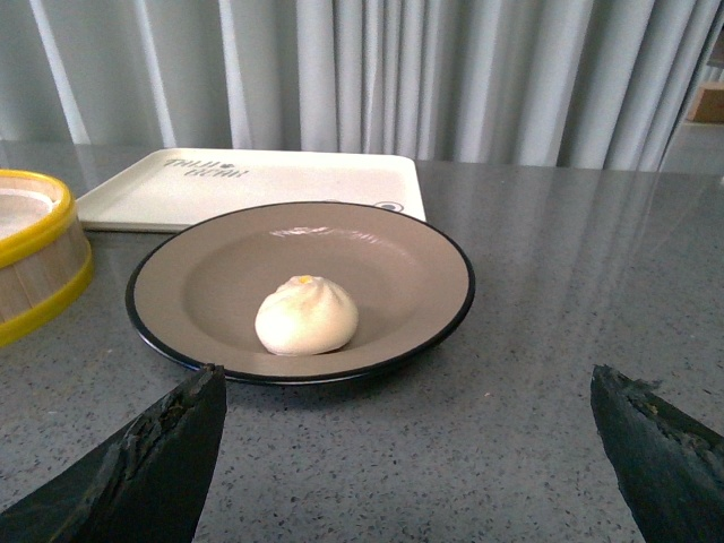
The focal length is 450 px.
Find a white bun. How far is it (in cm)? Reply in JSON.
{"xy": [307, 315], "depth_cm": 23.8}
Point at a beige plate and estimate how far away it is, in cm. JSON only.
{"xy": [397, 272], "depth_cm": 34.7}
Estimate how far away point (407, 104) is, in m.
0.665
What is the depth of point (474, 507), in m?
0.208
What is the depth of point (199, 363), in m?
0.220
